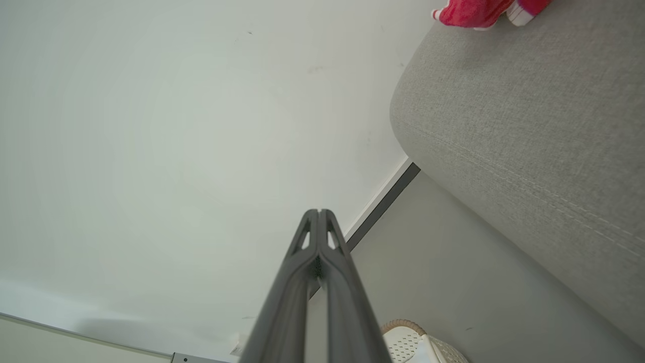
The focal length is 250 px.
In the depth comparison of the spot at pixel (407, 81) and the spot at pixel (448, 280), the closer one is the spot at pixel (407, 81).
In the depth comparison of the spot at pixel (527, 190) and the spot at pixel (146, 77), the closer one is the spot at pixel (527, 190).
In the depth comparison of the spot at pixel (141, 333) and the spot at pixel (64, 242), the closer one is the spot at pixel (64, 242).
The real-world distance between the spot at pixel (571, 19) and the spot at pixel (146, 77) is approximately 70.4cm.
The camera's distance to the spot at pixel (571, 19) comes out to 16.4cm.
The 3D distance between the spot at pixel (448, 280) and the spot at pixel (527, 190) comes to 42.0cm.
